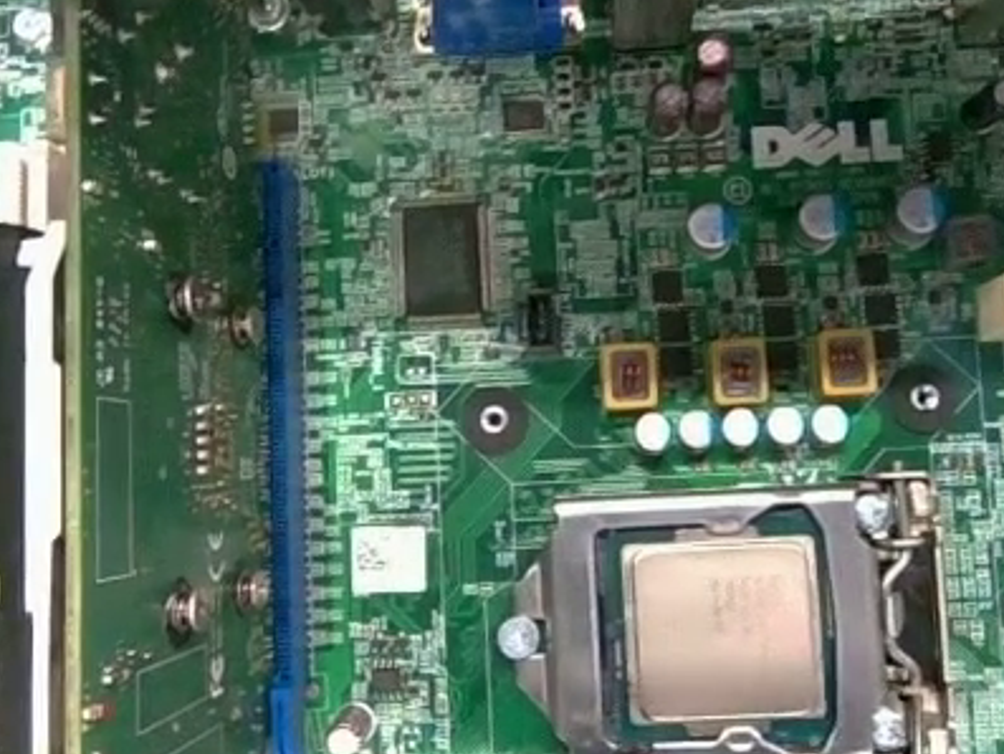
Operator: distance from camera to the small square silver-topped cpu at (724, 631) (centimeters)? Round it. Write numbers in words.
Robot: seventeen centimetres
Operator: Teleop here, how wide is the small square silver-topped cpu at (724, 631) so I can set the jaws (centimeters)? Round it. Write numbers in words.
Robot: three centimetres
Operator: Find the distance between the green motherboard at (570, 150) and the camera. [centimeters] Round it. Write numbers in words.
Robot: eighteen centimetres
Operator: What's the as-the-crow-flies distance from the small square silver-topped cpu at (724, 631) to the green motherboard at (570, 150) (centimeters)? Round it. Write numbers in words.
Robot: nine centimetres
